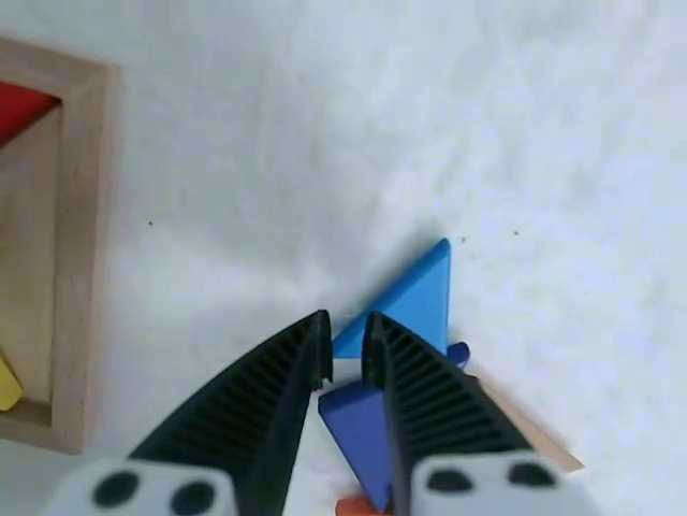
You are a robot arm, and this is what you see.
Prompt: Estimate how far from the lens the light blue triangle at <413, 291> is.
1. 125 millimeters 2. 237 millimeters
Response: 1

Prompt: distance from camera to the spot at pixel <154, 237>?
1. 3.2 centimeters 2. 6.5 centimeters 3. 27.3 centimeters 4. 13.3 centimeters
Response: 4

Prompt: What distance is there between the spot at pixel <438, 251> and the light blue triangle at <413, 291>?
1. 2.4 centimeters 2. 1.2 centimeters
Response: 2

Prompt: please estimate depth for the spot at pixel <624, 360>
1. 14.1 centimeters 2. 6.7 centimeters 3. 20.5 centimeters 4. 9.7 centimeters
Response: 1

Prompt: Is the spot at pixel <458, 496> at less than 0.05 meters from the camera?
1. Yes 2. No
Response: 2

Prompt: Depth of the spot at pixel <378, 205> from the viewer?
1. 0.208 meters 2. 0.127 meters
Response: 2

